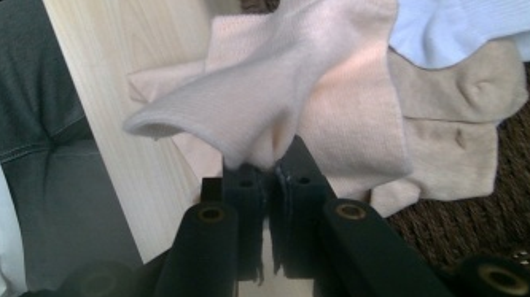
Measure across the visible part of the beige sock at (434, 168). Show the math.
Physical span: about 5.8 cm
Endpoints: (434, 121), (434, 197)
Span in the image = 197 - 121 = 76 px
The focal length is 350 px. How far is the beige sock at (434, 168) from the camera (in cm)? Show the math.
Depth = focal length * physical span / span in the image = 350 * 5.8 / 76 = 26.7 cm
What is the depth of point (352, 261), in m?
0.059
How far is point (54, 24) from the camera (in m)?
0.319
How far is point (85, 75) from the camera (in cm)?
31.9
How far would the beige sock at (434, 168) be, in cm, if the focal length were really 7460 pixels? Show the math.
Depth = focal length * physical span / span in the image = 7460 * 5.8 / 76 = 569.3 cm
